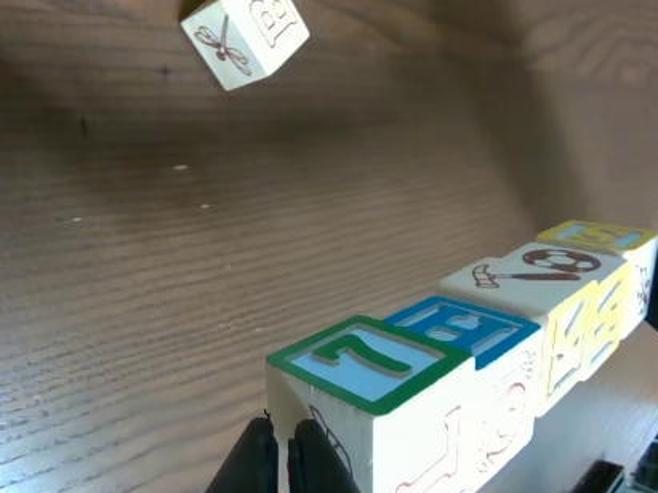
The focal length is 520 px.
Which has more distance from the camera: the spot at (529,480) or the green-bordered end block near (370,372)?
The spot at (529,480)

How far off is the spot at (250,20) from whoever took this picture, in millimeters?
Approx. 179 millimeters

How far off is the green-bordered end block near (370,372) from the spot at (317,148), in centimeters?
Approx. 17 centimeters

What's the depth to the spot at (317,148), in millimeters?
Approx. 248 millimeters

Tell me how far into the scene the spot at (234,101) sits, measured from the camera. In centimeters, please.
Approx. 21 centimeters

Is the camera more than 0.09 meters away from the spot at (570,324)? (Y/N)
Y

